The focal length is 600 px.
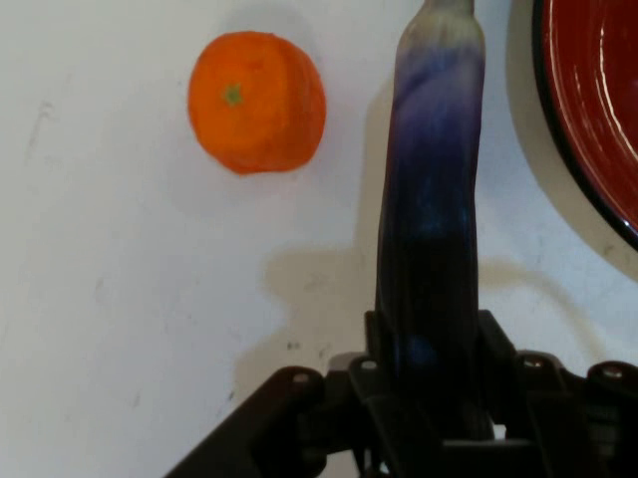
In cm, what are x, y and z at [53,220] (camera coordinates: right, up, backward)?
(-14.8, 1.0, -33.8)

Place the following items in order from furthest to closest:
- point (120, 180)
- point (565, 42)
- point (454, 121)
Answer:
point (120, 180), point (565, 42), point (454, 121)

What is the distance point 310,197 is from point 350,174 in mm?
23

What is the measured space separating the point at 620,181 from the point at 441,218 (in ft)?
0.432

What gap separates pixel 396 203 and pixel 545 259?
13.9cm

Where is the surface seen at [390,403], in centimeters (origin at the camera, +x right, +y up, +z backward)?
(1.3, -3.1, -11.3)

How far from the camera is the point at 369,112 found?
300 millimetres

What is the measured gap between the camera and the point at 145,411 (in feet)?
1.054

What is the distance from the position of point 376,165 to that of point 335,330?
0.276ft

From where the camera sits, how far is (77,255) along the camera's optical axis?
334mm

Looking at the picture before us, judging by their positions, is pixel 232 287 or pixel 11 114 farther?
pixel 11 114

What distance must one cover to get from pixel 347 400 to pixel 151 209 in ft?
0.726

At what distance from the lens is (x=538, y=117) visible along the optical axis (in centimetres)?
28.1

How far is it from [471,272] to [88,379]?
0.804 ft

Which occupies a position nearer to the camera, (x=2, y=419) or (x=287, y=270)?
(x=287, y=270)

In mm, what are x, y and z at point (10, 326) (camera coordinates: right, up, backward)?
(-174, -49, -342)

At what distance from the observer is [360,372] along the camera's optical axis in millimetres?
136

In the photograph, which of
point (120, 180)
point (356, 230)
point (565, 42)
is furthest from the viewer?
point (120, 180)

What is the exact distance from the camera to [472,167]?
0.545 feet

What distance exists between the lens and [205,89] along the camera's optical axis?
264mm

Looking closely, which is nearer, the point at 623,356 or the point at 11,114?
the point at 623,356

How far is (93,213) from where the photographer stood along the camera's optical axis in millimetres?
333

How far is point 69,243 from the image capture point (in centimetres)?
33.6
